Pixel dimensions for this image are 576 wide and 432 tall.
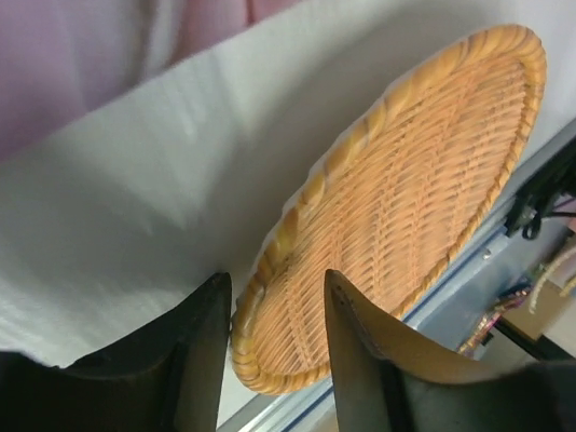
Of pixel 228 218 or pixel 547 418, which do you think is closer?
pixel 547 418

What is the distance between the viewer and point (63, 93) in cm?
6.7

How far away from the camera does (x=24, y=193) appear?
0.249ft

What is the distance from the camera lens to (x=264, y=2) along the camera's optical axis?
8.1 centimetres

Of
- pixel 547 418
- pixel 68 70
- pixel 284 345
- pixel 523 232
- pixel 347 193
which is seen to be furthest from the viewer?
pixel 523 232

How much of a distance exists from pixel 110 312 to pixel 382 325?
0.235 feet

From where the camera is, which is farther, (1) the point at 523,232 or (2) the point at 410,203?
(1) the point at 523,232

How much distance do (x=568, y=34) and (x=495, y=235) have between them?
21.2cm

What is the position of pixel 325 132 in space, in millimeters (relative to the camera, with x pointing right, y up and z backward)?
(11, 25, -128)

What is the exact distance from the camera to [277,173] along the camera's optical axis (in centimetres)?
12.5

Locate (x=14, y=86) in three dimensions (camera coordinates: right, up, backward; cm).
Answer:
(-4.1, 1.9, -6.2)

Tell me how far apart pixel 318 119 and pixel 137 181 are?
55mm

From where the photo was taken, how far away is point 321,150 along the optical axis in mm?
133

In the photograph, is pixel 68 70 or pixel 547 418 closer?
pixel 547 418

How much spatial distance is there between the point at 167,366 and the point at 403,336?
0.156 feet

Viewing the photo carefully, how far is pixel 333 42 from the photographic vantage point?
0.354 feet

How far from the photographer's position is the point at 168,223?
10.6cm

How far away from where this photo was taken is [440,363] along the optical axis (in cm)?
7.0

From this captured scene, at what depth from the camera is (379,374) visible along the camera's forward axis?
0.07 meters

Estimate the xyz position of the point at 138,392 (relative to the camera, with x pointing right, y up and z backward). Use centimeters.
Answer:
(-2.0, -2.4, -5.5)

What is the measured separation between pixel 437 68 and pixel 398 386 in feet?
0.30

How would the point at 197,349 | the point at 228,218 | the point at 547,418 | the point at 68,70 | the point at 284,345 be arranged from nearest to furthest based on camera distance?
the point at 547,418
the point at 68,70
the point at 197,349
the point at 228,218
the point at 284,345

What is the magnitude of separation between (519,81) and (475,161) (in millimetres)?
41
